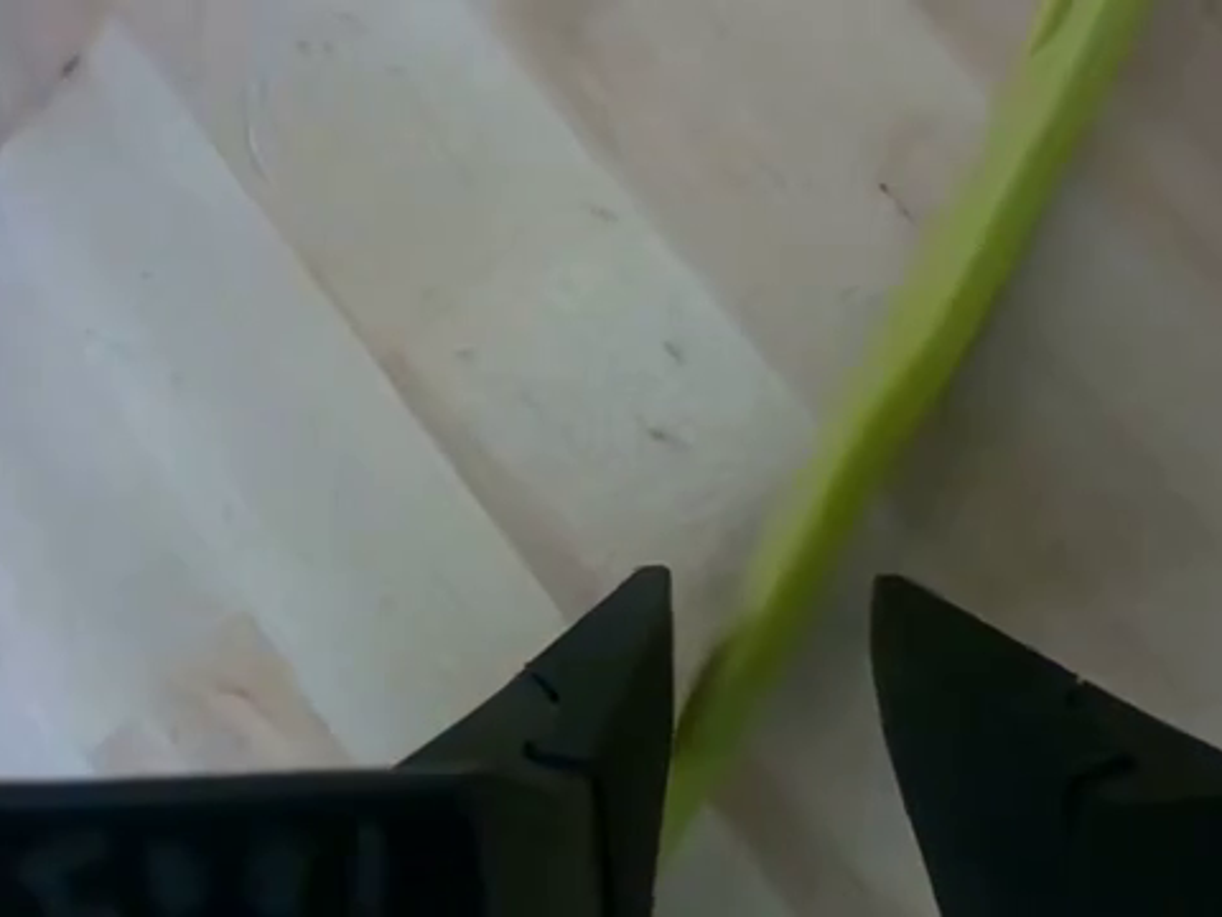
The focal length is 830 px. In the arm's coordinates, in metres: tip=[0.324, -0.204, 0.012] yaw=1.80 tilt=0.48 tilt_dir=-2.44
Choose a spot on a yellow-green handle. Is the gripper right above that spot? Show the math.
Yellow-green handle: pixel (762, 599)
Where the gripper would land: (783, 610)
Offset right in the image ≈ -0.002 m
Offset up in the image ≈ 0.001 m
Image right, in the arm's axes = (cos(yaw), sin(yaw)) = (cos(1.80), sin(1.80)) = (-0.227, 0.974)
Image up, in the arm's axes = (-sin(yaw), cos(yaw)) = (-0.974, -0.227)
Move = offset right · image right + offset up · image up = -0.002 · (-0.227, 0.974) + 0.001 · (-0.974, -0.227) = (-0.001, -0.002) m
New position = tip + move = (0.324, -0.204) + (-0.001, -0.002) = (0.323, -0.206) m
Length of the move = √((-0.001)² + (-0.002)²) = 0.002 m
Lined up (within 0.02 m)? 0.002 < 0.02, so yes
